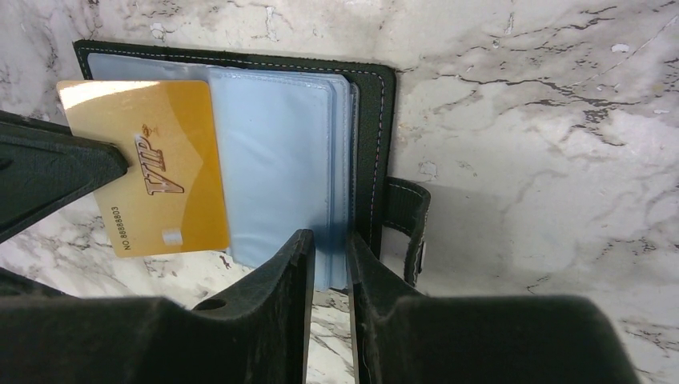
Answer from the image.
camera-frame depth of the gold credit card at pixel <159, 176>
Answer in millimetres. 152 millimetres
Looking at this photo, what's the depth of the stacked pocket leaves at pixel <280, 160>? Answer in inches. 5.5 inches
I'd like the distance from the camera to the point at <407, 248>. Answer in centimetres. 13.8 centimetres
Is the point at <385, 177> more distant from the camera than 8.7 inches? nope
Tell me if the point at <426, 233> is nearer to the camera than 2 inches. nope
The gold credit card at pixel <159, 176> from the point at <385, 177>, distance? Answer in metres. 0.099 metres
